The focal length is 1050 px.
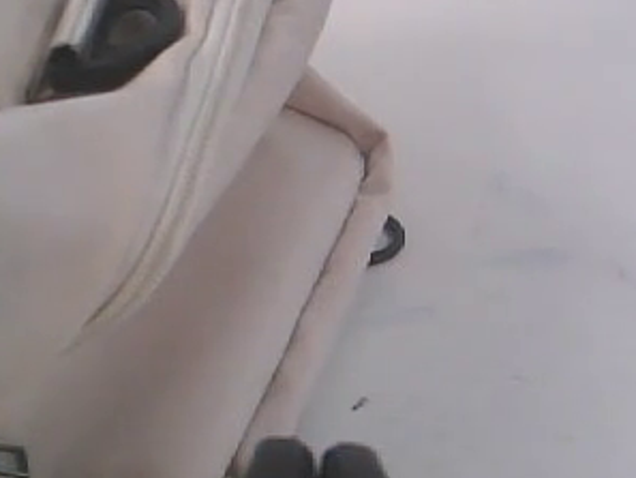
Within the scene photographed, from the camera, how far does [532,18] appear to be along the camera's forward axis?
0.615 m

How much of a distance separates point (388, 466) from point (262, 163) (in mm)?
117

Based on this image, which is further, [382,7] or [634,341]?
[382,7]

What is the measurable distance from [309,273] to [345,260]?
2.4 centimetres

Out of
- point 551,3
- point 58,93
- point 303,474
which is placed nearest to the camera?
point 303,474

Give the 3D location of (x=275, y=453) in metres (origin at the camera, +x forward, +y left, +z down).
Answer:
(0.109, 0.004, 0.022)

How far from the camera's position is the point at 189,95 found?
0.230m

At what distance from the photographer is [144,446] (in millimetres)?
292

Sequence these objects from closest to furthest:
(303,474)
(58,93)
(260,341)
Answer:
(303,474)
(58,93)
(260,341)

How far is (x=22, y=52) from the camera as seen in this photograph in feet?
0.812

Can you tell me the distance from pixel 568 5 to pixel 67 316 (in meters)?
0.498

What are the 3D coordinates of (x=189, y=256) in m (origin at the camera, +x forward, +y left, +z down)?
(0.341, 0.042, 0.006)

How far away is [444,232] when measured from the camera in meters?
0.443

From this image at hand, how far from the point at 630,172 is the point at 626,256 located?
64 mm

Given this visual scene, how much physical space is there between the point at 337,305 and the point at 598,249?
0.123 meters

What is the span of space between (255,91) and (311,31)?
37 millimetres

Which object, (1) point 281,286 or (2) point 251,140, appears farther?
(1) point 281,286

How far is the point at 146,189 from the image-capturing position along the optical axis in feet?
0.691

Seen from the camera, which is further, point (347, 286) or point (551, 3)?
point (551, 3)

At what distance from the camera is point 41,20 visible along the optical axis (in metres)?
0.256

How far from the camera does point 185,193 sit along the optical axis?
21.5 centimetres

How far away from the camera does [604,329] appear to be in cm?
39.0

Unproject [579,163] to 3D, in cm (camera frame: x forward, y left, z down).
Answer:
(48.4, -11.9, -3.4)
